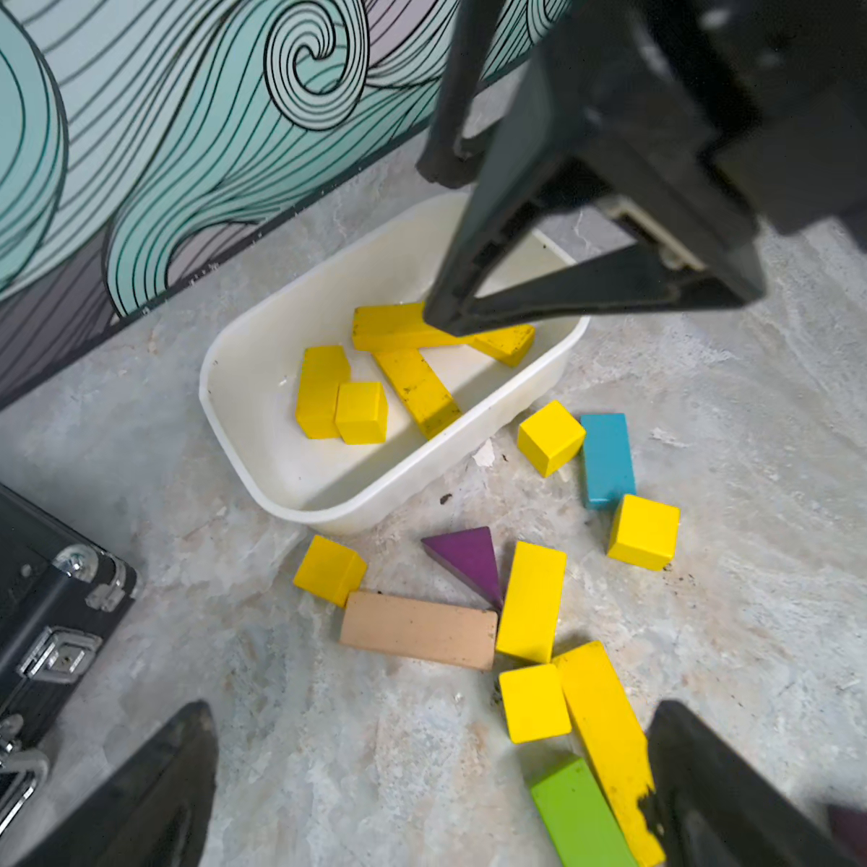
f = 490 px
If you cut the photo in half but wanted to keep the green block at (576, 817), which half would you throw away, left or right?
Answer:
left
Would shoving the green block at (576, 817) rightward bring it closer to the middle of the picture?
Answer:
no
